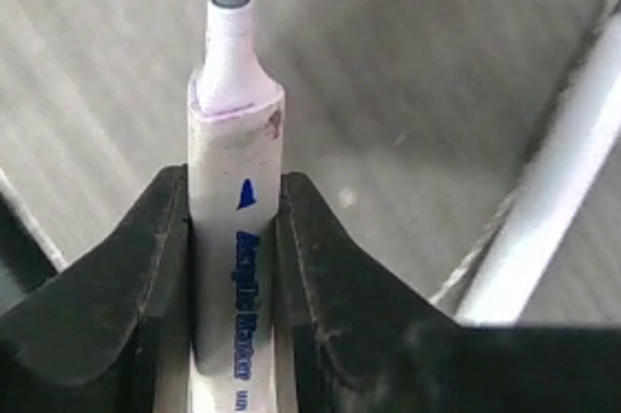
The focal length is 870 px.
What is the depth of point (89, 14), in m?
0.163
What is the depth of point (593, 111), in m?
0.136
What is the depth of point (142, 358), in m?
0.072
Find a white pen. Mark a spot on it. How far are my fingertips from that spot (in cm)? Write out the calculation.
Where the fingertips would meet: at (233, 189), depth: about 14.9 cm
White pen: at (591, 118), depth: about 13.7 cm
Forward = object depth - fingertip depth = 13.7 - 14.9 = -1.2 cm
Right of the fingertips: about 5.7 cm
Down from the fingertips: about -1.3 cm
Straight-line distance = sqrt(forward^2 + right^2 + down^2) = sqrt((-1.2)^2 + 5.7^2 + (-1.3)^2) = 6.0 cm
